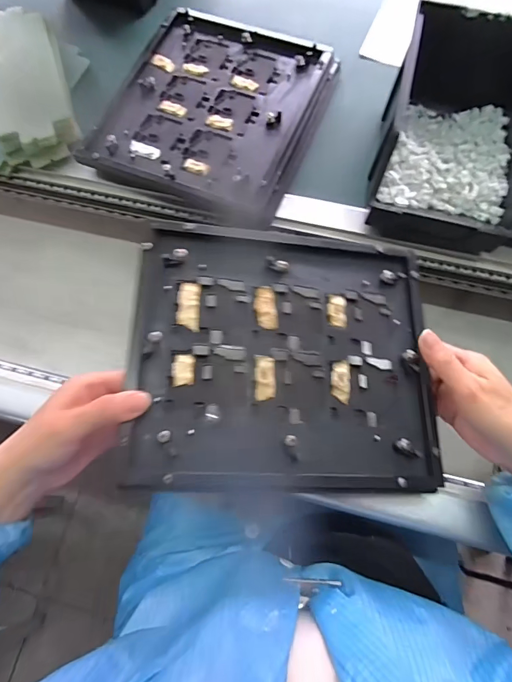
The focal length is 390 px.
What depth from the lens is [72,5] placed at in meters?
0.60

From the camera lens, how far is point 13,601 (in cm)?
93.2

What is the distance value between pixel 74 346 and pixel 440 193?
0.51 metres

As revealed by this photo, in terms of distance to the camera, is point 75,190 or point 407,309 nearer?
point 407,309

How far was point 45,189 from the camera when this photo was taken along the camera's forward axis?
51.5 cm

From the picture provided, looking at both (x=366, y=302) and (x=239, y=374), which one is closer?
(x=239, y=374)

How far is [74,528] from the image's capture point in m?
1.01

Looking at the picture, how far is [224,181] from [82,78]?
0.29 m

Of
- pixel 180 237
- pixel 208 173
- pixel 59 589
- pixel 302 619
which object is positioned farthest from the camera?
pixel 59 589

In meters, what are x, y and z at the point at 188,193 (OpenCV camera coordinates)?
(-0.079, -0.170, 0.452)

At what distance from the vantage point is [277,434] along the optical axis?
32.4 cm

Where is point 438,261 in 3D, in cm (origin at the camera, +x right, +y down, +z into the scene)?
(21.5, -9.3, 46.0)

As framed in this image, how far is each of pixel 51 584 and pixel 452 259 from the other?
1157mm

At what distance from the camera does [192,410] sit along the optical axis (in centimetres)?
32.1

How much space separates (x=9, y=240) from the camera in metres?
0.61

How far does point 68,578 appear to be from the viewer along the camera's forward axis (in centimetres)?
97.2

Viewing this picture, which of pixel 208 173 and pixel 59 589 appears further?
pixel 59 589

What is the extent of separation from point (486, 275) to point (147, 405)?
0.40 meters

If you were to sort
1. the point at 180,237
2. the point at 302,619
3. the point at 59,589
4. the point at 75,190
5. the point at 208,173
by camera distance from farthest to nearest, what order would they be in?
the point at 59,589, the point at 75,190, the point at 208,173, the point at 180,237, the point at 302,619

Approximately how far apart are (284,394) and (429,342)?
0.437 ft

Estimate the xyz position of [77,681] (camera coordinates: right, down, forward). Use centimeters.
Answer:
(-11.0, 20.8, 23.6)

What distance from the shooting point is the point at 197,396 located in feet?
1.07

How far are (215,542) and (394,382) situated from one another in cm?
33.5
